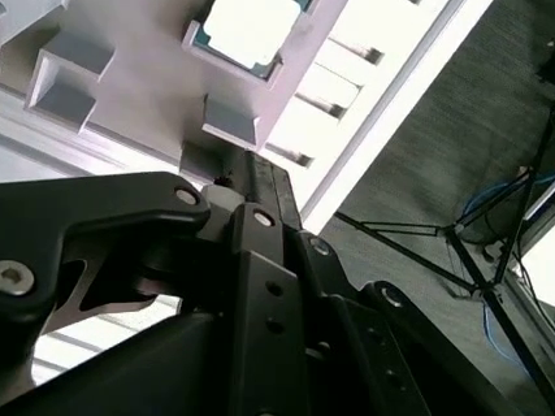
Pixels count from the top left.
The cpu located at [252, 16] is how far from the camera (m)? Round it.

approximately 0.28 meters

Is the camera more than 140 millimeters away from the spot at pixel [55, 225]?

no

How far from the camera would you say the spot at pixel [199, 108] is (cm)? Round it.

approximately 32 centimeters

